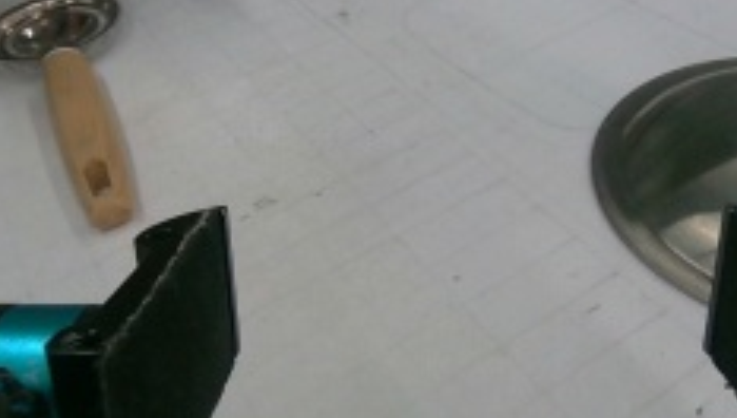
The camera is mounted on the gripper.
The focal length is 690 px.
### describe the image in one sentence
A gripper's dark jaws are over a white surface marked with faint lines, with a wooden-handled metal tool at the upper left and a shiny round metal item at the right.

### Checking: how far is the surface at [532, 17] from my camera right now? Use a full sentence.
Measured from the camera, the surface at [532, 17] is 33.8 cm away.

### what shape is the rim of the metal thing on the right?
Curved, like a circle

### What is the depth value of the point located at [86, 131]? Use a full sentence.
The estimated depth of the point located at [86, 131] from the camera is 28.9 cm.

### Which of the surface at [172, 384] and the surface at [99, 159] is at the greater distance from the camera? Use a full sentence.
Measured from the camera, the farther of the surface at [172, 384] and the surface at [99, 159] is the surface at [99, 159].

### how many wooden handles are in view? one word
One

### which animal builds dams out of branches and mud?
Beavers build dams out of branches and mud.

